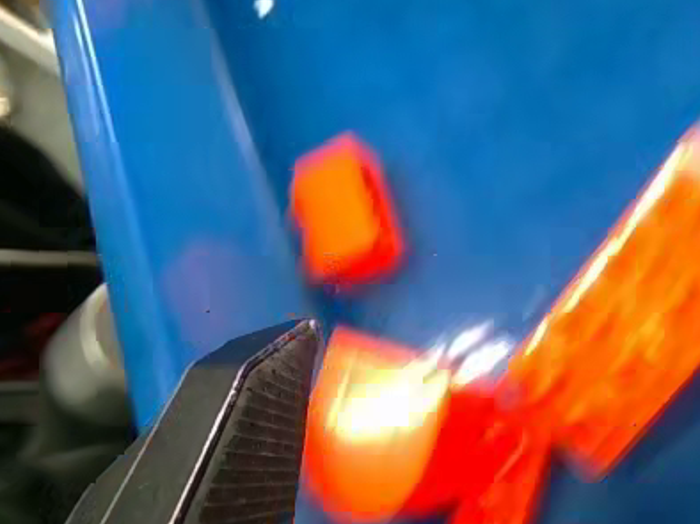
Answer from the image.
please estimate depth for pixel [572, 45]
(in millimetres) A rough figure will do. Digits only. 175
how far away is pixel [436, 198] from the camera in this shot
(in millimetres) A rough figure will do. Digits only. 182
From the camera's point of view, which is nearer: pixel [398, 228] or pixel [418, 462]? pixel [418, 462]
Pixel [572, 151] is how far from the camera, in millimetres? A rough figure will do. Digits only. 165
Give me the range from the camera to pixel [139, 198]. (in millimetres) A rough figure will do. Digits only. 162
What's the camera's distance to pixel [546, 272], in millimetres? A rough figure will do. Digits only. 157
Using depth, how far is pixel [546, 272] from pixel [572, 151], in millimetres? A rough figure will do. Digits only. 31
